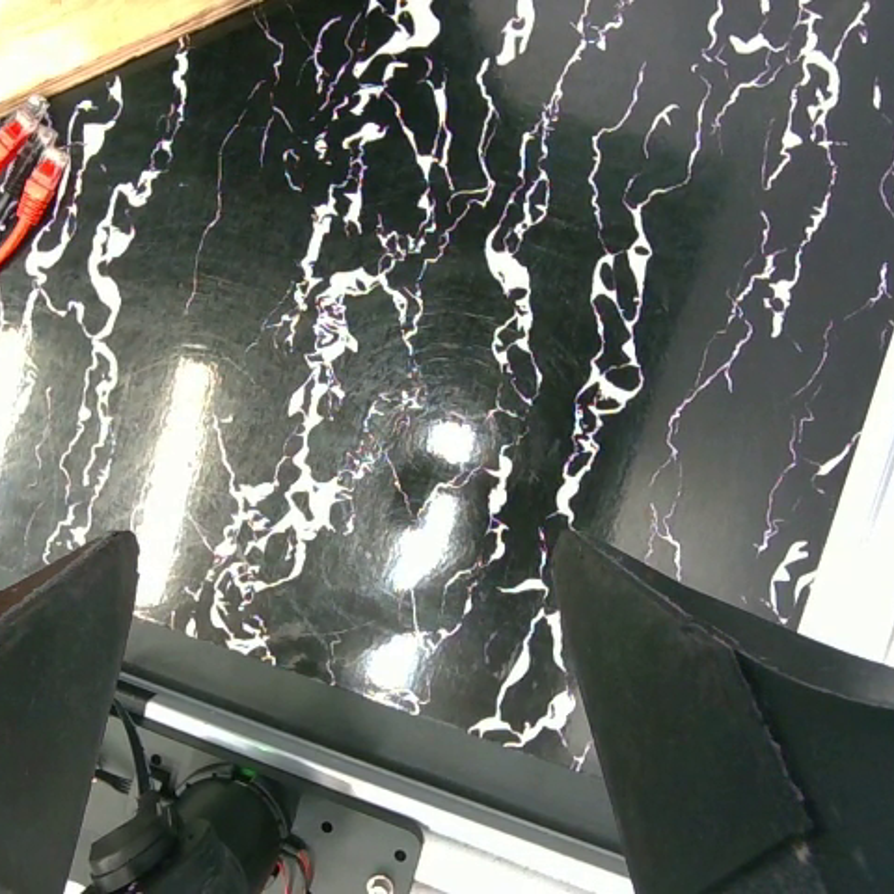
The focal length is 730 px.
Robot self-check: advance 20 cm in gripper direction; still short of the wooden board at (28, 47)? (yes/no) yes
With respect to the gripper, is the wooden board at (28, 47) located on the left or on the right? Left, as far as I can tell.
